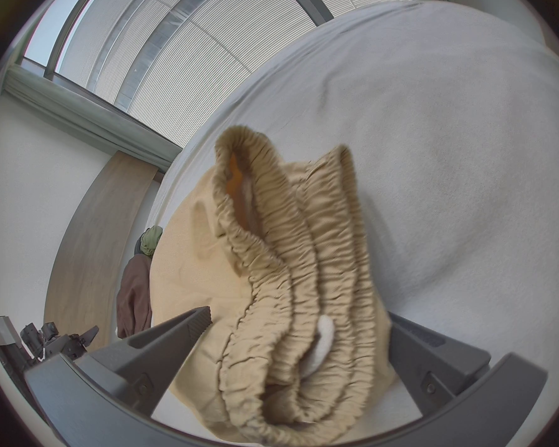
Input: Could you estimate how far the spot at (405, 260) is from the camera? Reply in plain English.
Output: Relative to the camera, the spot at (405, 260) sits at a depth of 6.6 cm.
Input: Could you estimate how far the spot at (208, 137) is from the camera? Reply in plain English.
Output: Relative to the camera, the spot at (208, 137) sits at a depth of 48.5 cm.
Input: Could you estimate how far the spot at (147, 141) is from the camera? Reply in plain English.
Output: Relative to the camera, the spot at (147, 141) sits at a depth of 94.4 cm.
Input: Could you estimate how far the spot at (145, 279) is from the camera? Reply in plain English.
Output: Relative to the camera, the spot at (145, 279) sits at a depth of 35.7 cm.
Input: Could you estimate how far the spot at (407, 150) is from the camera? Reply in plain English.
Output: Relative to the camera, the spot at (407, 150) sits at a depth of 8.0 cm.
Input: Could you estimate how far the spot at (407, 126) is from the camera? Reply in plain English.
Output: Relative to the camera, the spot at (407, 126) sits at a depth of 8.3 cm.
